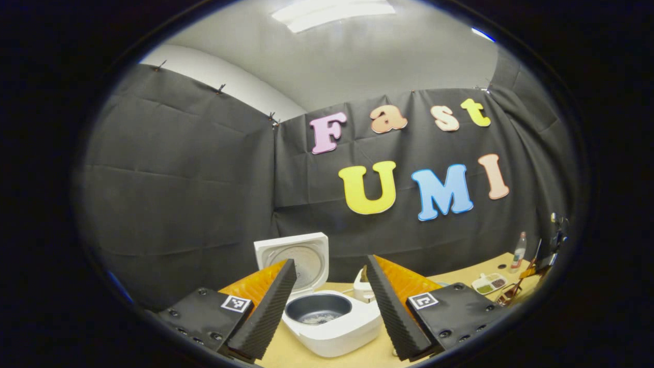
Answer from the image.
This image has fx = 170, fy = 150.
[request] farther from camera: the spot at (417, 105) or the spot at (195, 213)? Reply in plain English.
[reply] The spot at (417, 105) is farther.
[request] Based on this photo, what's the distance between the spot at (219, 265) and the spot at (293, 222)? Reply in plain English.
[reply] Somewhere around 0.577 meters.
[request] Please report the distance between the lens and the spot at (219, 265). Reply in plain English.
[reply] Somewhere near 0.660 meters.
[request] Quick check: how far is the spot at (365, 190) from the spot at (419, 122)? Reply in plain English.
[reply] It's about 0.646 meters.
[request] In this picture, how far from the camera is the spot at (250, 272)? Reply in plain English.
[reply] Approximately 0.814 meters.
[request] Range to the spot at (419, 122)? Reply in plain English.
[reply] It's roughly 0.911 meters from the lens.
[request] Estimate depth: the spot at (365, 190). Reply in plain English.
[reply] The spot at (365, 190) sits about 0.956 meters away.
